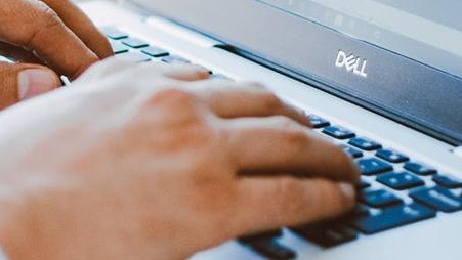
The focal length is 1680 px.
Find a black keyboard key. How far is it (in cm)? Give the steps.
Pixel: (393, 218)
Edge pixels: (354, 227), (434, 211)
Apparent size = sqrt((434 - 354)^2 + (227 - 211)^2) = 82 px
True size ≈ 3.7 cm
Depth = focal length * true size / apparent size = 1680 * 3.7 / 82 = 75.8 cm
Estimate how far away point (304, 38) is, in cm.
95.9
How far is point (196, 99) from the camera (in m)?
0.750
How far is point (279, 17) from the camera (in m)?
0.975
